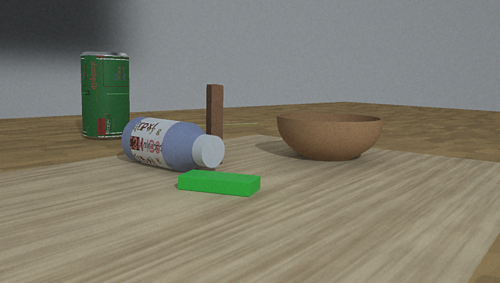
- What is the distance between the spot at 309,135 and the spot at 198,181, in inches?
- 6.5 in
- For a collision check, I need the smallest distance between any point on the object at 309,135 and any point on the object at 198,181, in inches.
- 5.0 in
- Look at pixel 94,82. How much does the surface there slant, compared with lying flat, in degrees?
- 90°
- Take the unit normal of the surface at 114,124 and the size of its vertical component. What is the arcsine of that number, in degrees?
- 0°
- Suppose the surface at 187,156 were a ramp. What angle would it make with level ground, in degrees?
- 73°
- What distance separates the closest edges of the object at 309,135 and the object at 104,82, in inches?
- 9.2 in
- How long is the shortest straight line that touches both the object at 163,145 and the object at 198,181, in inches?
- 0.6 in
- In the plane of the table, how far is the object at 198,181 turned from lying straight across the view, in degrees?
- 18°
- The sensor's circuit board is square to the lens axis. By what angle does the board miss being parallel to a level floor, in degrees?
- 82°
